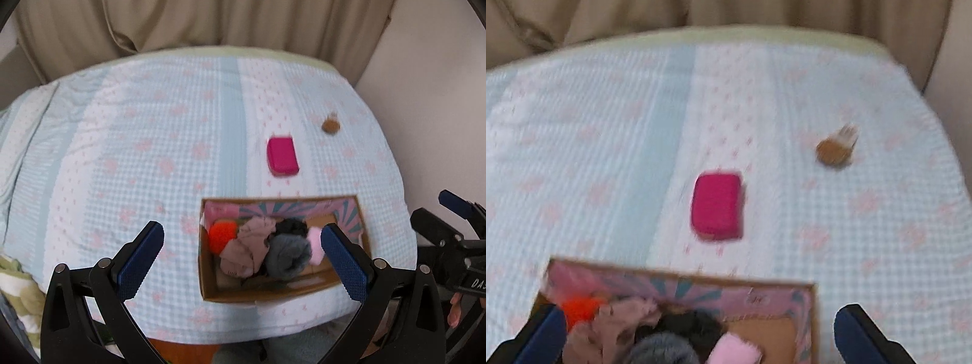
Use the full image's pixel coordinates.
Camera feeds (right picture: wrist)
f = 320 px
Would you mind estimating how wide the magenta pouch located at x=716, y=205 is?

That'd be about 0.074 meters.

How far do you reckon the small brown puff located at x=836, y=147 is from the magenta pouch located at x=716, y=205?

About 0.214 meters.

